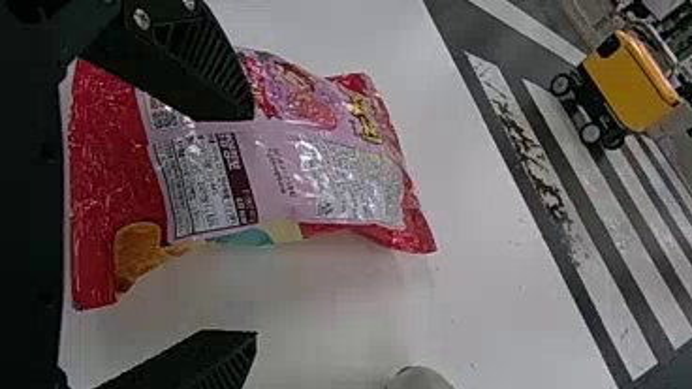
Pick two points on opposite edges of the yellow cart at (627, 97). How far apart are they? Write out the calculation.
True size ≈ 74.6 cm
Endpoints: (597, 52), (647, 127)
Apparent size = √((647 - 597)² + (127 - 52)²) = 90 px
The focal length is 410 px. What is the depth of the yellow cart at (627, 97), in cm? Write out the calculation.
Depth = focal length × true size / apparent size = 410 × 74.6 / 90 = 339.8 cm
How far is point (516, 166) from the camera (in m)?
2.398
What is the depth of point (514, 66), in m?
3.332
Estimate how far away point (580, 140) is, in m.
3.440
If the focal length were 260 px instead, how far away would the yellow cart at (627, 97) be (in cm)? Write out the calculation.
Depth = focal length × true size / apparent size = 260 × 74.6 / 90 = 215.5 cm
